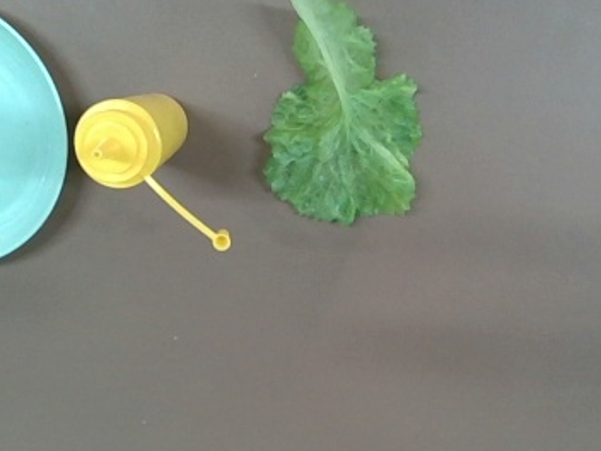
Depth to the point at x=313, y=5, please. Report lengths in centimetres.
From the viewpoint of this photo, the point at x=313, y=5 is 43.5 cm away.
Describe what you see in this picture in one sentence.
A yellow squeeze bottle sits between the edge of a turquoise round dish and a ruffled green leaf on a plain grey-brown surface.
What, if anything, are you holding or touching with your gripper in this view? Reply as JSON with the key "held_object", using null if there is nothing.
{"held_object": null}
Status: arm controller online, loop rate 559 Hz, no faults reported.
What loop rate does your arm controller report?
559 Hz
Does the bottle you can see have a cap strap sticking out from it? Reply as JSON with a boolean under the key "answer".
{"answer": true}
